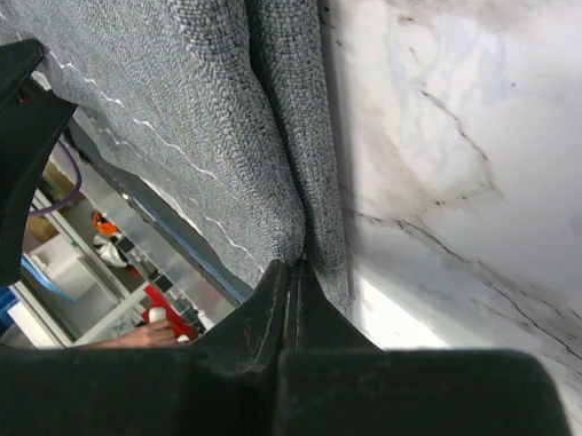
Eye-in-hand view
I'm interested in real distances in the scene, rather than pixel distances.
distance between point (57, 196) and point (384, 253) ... 271.4 centimeters
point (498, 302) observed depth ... 10.5 centimeters
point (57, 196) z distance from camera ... 250.8 centimeters
